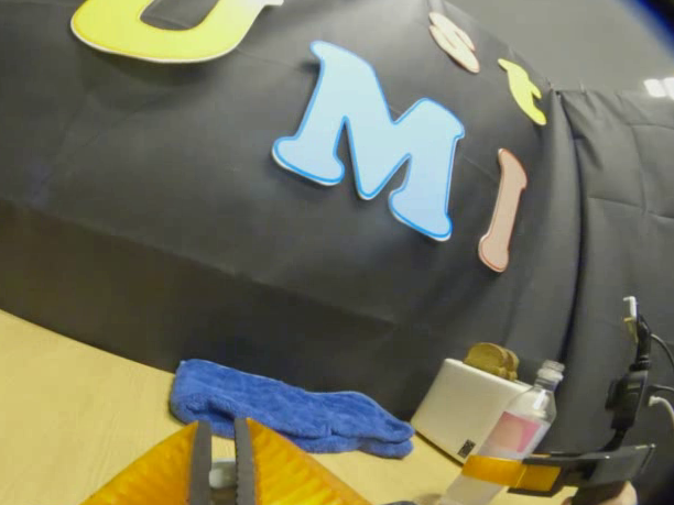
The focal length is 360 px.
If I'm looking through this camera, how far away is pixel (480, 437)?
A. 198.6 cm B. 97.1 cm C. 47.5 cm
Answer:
C. 47.5 cm
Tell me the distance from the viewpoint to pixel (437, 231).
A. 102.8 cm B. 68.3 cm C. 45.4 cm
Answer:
B. 68.3 cm
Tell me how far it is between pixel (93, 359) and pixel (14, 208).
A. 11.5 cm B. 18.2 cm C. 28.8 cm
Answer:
C. 28.8 cm
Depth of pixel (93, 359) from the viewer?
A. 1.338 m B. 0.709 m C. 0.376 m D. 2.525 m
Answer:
C. 0.376 m
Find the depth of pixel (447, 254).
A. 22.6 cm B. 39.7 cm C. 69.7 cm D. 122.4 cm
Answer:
C. 69.7 cm
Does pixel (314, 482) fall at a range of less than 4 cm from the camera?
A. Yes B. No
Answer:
B. No
